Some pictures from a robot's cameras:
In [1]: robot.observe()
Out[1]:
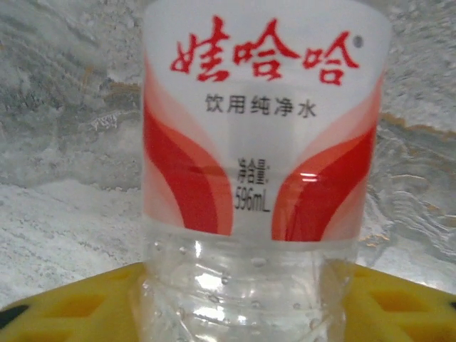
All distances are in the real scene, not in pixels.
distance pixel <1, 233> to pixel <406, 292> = 171 millimetres
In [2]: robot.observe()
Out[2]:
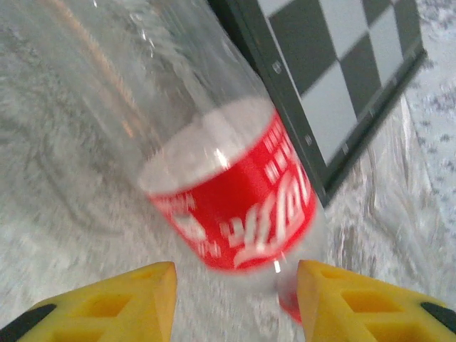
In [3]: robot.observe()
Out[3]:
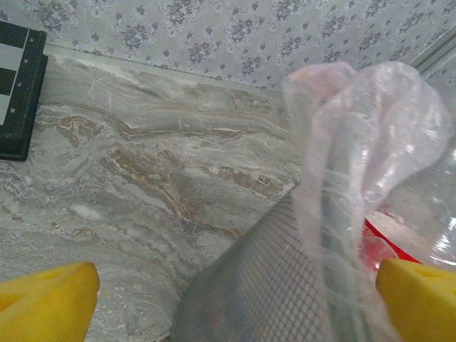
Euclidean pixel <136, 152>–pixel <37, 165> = 117 millimetres
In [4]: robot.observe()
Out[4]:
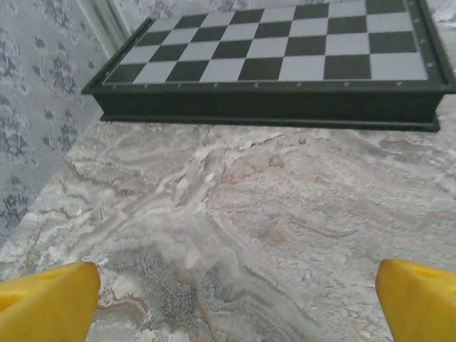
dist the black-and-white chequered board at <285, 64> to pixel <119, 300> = 248 millimetres
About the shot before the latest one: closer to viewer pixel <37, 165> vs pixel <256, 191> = pixel <37, 165>
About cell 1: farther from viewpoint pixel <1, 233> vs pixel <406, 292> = pixel <1, 233>
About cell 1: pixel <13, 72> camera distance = 125 millimetres
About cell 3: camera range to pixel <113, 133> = 386 millimetres
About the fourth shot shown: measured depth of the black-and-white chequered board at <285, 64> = 271 millimetres
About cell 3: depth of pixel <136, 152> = 388 millimetres
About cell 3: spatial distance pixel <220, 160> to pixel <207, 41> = 225 millimetres
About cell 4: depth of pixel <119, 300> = 197 millimetres
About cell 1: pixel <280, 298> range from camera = 72 millimetres
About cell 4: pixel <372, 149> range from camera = 239 millimetres
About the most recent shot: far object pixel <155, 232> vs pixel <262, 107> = pixel <262, 107>
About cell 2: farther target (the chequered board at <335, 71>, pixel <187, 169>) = the chequered board at <335, 71>
